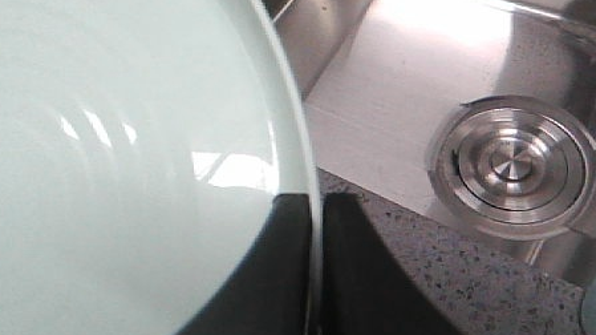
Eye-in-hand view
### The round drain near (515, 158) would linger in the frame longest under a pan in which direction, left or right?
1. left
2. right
2.

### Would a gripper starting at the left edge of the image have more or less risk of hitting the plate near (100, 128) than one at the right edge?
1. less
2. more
2.

